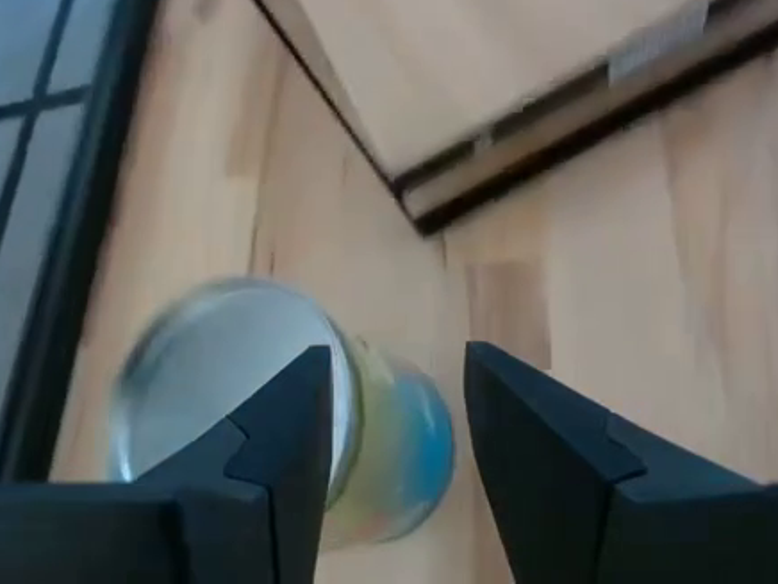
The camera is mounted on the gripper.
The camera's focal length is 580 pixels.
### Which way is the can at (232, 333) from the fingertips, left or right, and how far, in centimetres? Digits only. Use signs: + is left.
3.7

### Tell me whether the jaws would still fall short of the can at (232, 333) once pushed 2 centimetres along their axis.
Yes.

